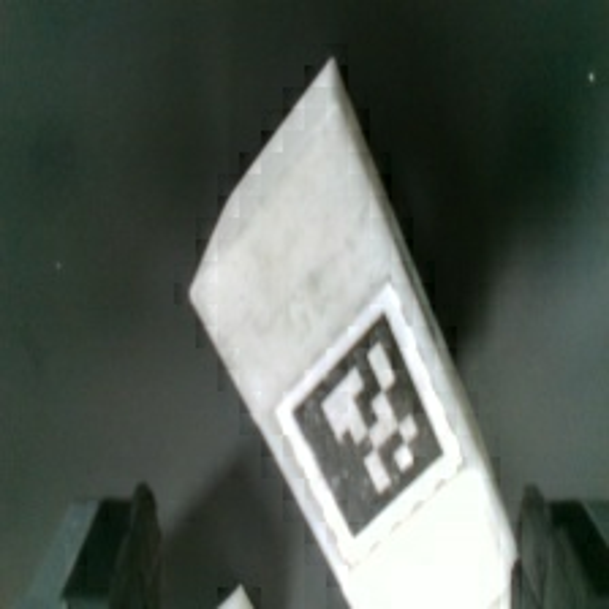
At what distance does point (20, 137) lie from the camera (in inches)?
3.86

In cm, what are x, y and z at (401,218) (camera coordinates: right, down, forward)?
(2.2, -1.1, 10.0)

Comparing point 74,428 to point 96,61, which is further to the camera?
point 74,428

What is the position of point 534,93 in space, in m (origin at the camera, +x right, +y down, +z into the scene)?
(0.049, -0.025, 0.093)

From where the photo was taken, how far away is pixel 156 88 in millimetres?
95

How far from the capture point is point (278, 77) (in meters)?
0.094

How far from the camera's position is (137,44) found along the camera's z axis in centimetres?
9.3

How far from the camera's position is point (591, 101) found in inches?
3.67

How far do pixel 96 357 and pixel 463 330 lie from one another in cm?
9.3

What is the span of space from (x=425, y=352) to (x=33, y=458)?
0.107m

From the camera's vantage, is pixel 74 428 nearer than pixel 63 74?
No

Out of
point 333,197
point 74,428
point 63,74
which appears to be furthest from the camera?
point 74,428

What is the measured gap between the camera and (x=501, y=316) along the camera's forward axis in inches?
4.14

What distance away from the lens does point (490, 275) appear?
0.103 meters

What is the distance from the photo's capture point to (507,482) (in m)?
0.116

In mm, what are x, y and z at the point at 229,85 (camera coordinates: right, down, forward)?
(-17, -26, 94)

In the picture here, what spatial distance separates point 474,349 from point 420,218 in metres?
0.024

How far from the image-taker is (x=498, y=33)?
91 mm

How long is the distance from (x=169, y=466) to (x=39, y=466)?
0.036 m

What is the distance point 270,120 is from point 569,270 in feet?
0.239

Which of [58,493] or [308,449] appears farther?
[58,493]

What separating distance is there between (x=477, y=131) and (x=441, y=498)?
4.6 centimetres

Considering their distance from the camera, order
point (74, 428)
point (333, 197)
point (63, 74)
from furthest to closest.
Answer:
point (74, 428) → point (63, 74) → point (333, 197)
